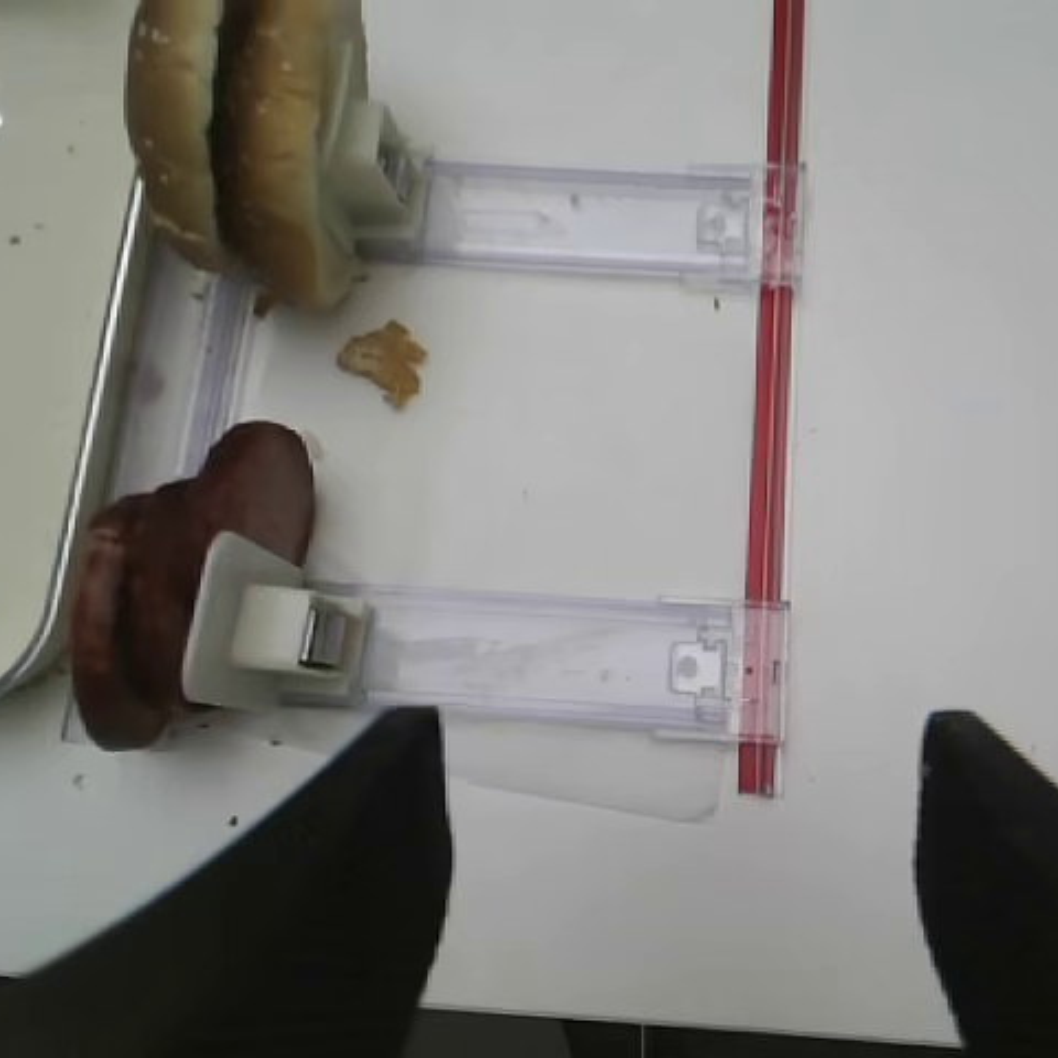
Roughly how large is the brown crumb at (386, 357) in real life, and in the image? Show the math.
Physical size ≈ 2.4 cm
Edge pixels: (356, 335), (420, 382)
Size in pixels = sqrt((420 - 356)^2 + (382 - 335)^2) = 79 px
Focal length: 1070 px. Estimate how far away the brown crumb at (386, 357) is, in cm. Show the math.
Distance = focal length * physical size / size in pixels = 1070 * 2.4 / 79 = 32.5 cm
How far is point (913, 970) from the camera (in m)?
0.28
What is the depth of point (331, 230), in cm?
28.5
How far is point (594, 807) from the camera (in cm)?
28.8
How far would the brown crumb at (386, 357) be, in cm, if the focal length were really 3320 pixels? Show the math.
Distance = focal length * physical size / size in pixels = 3320 * 2.4 / 79 = 100.9 cm
